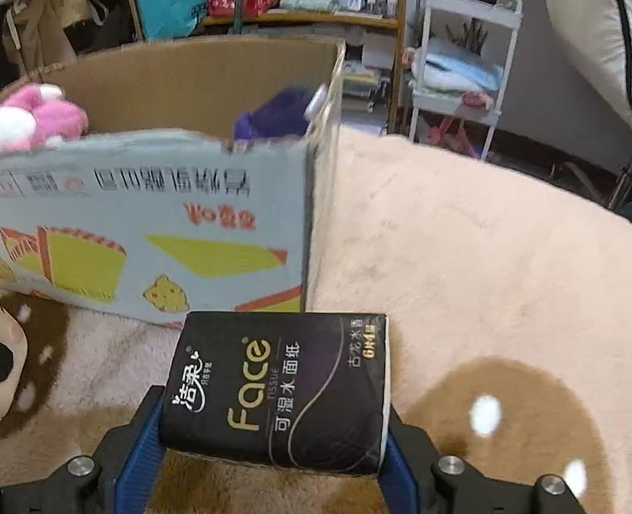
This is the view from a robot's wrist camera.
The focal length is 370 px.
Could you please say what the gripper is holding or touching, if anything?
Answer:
The gripper is holding a black pack of facial tissues.
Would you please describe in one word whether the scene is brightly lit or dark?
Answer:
Bright
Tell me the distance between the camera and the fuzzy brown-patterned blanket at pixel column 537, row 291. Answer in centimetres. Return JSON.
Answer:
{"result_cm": 21.3}
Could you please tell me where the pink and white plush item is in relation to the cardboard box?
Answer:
Inside the box
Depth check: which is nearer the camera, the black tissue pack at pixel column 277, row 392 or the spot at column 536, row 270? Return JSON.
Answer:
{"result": "black tissue pack at pixel column 277, row 392"}
